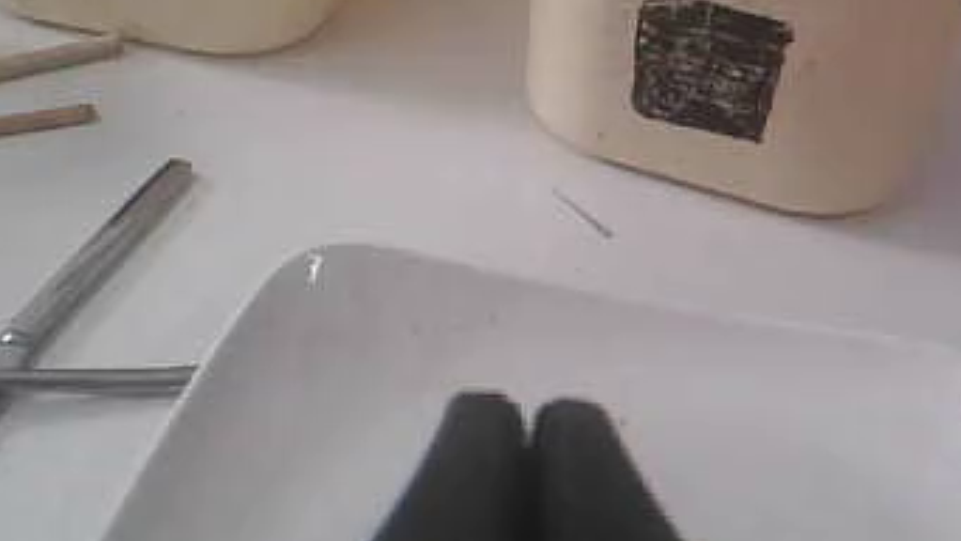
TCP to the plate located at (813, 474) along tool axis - 227 mm.
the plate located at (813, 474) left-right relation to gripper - Right.
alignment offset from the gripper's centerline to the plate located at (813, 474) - 83 mm right, 158 mm down.
